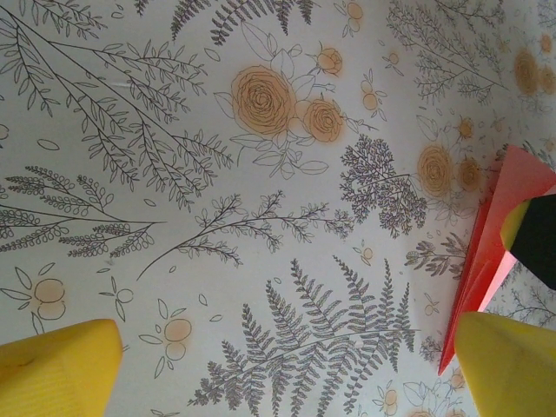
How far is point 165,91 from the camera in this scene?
0.166 metres

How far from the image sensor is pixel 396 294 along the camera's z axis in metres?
0.234

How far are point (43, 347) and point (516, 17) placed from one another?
0.430 metres

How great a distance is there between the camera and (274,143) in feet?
0.636

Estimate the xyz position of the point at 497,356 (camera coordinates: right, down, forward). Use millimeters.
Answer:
(50, 34, 77)

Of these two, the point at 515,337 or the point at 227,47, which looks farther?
the point at 227,47

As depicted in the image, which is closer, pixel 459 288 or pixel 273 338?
pixel 273 338

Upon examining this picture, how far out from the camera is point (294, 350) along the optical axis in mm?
195

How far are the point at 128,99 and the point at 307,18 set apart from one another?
0.121 m

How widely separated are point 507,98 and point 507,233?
0.539 feet

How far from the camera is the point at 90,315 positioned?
0.148 meters

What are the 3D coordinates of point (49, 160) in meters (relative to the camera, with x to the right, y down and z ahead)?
(-0.098, -0.021, 0.143)

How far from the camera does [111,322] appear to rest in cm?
9.2

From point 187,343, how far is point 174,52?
145mm

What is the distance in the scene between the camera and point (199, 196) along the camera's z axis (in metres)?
0.172

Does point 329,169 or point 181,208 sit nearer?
point 181,208

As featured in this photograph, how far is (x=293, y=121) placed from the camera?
20.0 centimetres
